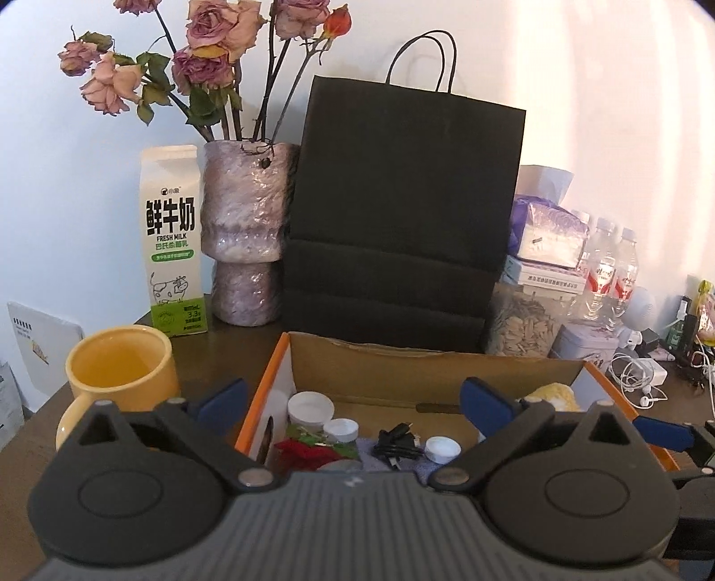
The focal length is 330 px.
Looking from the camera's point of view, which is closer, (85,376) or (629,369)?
(85,376)

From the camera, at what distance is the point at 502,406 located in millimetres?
102

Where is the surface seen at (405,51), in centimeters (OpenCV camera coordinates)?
(7.5, -36.0, 38.5)

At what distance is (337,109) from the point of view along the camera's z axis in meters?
0.34

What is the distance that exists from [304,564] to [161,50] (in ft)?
2.18

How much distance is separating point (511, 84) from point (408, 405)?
476 mm

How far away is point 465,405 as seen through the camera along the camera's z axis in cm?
12.9

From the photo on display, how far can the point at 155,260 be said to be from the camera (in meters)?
0.34

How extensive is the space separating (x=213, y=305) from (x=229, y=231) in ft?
0.41

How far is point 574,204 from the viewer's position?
0.45m

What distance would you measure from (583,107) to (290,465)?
0.63 metres

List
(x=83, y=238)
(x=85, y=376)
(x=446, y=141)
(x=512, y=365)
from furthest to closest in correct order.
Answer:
(x=83, y=238)
(x=446, y=141)
(x=512, y=365)
(x=85, y=376)

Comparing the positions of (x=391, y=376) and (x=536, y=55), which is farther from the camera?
(x=536, y=55)

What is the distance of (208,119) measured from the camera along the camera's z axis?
33.2cm

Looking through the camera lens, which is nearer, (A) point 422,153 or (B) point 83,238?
(A) point 422,153

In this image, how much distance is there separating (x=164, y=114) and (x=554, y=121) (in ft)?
2.08

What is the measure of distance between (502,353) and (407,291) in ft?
0.53

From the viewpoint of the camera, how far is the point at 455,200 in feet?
1.17

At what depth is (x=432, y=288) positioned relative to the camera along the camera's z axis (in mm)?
396

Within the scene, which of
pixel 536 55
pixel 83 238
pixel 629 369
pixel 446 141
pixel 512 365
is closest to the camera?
pixel 512 365

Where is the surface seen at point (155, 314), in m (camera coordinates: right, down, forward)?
(-0.245, 0.020, 0.358)

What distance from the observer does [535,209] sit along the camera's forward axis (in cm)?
32.8

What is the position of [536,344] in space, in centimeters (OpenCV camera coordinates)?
(25.0, 6.3, 40.9)
